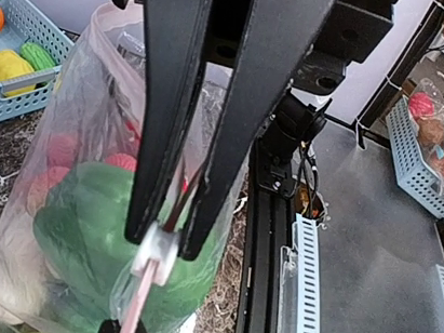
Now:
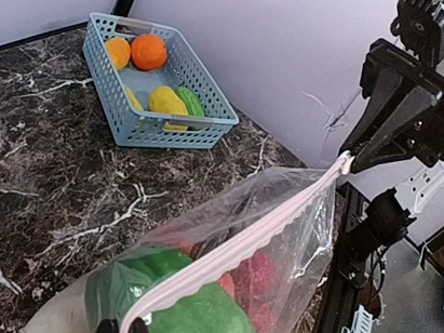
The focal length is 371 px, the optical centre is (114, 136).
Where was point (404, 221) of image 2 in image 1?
[314, 114]
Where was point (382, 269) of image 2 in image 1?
[313, 166]
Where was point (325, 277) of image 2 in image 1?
[245, 197]
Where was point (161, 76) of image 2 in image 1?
[5, 38]
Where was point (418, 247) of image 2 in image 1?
[351, 125]
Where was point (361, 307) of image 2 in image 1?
[298, 216]
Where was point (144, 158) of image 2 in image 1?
out of view
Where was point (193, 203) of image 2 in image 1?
hidden
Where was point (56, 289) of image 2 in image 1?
out of view
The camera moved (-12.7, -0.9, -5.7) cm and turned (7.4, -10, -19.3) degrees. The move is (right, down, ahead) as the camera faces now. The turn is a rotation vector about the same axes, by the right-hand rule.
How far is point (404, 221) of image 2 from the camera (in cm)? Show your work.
In image 1: (314, 114)
Lens distortion: too large to triangulate
Depth by eye ≈ 47.5 cm
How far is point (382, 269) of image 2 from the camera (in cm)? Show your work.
In image 1: (313, 166)
Lens distortion: too large to triangulate
Depth by eye ≈ 55.0 cm
